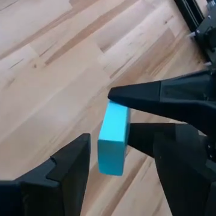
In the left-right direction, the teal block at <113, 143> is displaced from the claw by 0.007 m to the left.
